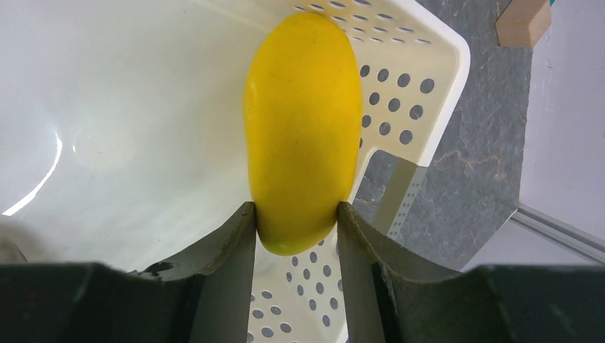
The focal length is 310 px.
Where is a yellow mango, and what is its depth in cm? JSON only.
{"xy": [303, 82], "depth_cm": 12.8}
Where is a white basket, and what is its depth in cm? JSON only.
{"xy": [123, 71], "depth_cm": 14.8}
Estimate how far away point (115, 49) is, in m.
0.143
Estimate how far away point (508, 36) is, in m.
0.290
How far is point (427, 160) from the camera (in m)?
0.175
